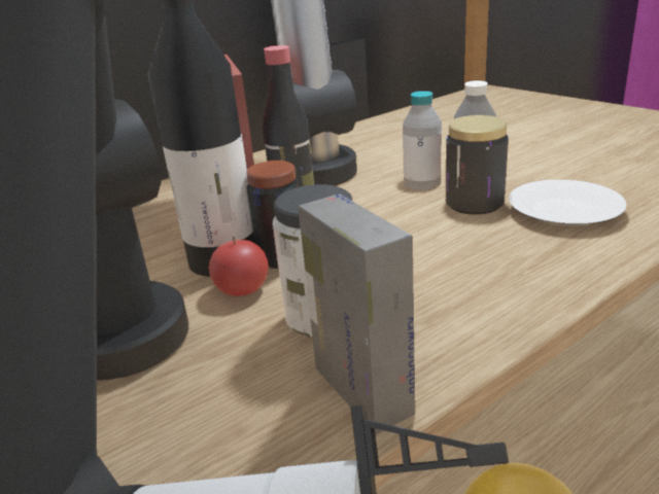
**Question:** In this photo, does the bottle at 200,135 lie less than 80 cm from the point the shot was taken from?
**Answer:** yep

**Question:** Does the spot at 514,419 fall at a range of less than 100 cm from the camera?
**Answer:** nope

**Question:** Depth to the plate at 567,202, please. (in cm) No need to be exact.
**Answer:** 80

